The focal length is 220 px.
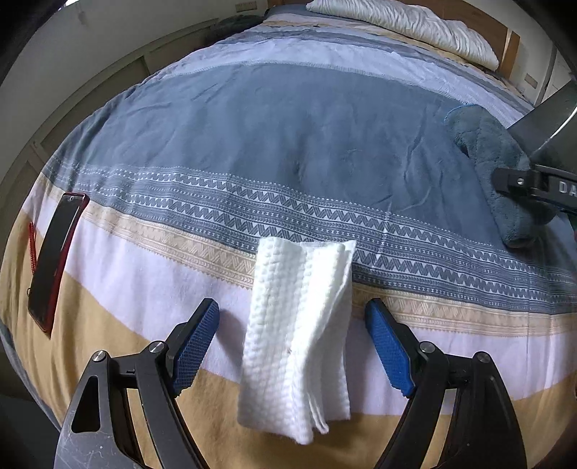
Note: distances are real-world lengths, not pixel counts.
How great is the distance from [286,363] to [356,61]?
0.48m

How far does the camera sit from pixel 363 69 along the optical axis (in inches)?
11.19

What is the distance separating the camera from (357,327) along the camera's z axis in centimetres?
11.0

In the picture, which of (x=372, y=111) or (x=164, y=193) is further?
(x=372, y=111)

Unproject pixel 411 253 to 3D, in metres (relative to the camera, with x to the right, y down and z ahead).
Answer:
(0.077, 0.004, 0.127)

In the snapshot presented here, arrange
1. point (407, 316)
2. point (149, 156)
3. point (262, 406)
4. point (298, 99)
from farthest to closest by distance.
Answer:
point (298, 99)
point (149, 156)
point (407, 316)
point (262, 406)

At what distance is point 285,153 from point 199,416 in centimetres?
19.3

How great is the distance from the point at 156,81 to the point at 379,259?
573 mm

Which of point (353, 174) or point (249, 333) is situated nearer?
point (249, 333)

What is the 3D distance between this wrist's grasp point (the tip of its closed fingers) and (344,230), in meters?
0.06

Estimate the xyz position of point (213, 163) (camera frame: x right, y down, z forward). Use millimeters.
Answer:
(-64, -69, 169)

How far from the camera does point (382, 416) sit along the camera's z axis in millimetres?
86

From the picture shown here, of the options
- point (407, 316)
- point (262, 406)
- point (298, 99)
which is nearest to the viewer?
point (262, 406)

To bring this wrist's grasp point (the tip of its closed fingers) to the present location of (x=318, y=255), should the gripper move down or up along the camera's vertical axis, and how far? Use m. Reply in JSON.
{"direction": "up", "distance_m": 0.031}

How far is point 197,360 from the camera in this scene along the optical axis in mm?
82

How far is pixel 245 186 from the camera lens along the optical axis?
0.510 feet

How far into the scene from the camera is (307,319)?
93mm

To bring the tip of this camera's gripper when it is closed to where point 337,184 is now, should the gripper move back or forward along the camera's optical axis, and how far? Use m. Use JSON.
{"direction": "forward", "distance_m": 0.023}

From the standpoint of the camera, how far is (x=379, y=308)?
0.10 meters

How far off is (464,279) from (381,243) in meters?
0.07

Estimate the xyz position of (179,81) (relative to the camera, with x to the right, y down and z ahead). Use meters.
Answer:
(-0.213, -0.317, 0.301)

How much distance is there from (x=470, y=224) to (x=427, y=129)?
12.6cm

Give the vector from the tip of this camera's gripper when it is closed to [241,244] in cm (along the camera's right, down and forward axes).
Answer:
(-2.9, -3.6, 0.3)

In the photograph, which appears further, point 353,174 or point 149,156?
point 149,156

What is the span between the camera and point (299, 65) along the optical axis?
28.7 cm

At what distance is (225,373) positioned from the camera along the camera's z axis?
0.334ft

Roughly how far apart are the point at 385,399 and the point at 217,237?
0.14 m
